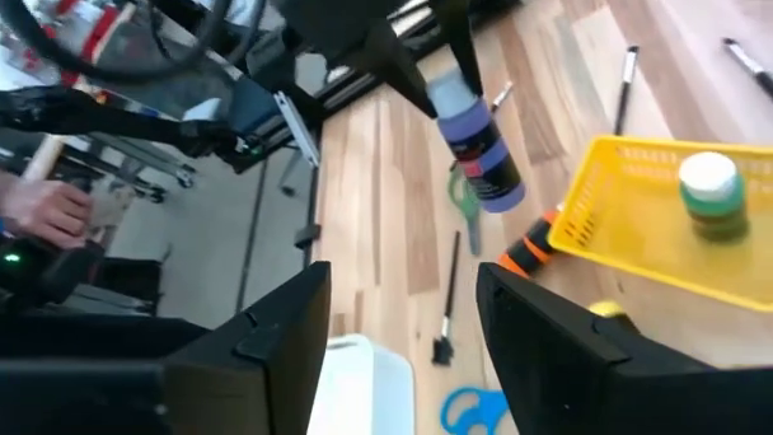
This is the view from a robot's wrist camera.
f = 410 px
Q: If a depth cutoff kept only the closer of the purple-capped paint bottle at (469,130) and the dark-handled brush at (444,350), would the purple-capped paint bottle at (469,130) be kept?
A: Yes.
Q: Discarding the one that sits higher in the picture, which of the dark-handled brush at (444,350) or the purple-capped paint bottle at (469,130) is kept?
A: The dark-handled brush.
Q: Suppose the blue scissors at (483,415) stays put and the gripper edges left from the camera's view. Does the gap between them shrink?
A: No.
